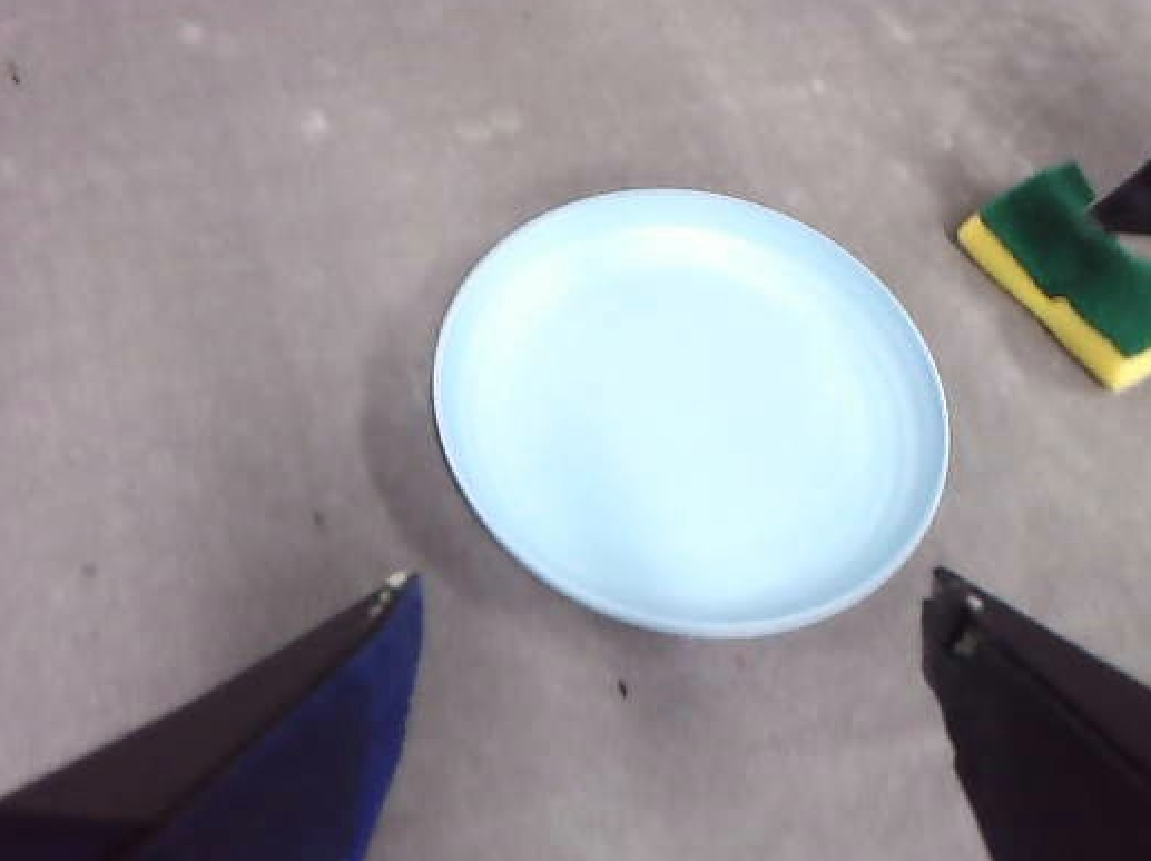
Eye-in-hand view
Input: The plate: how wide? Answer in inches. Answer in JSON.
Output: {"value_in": 7.9}
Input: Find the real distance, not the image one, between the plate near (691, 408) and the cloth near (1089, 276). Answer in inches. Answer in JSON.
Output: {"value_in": 7.6}
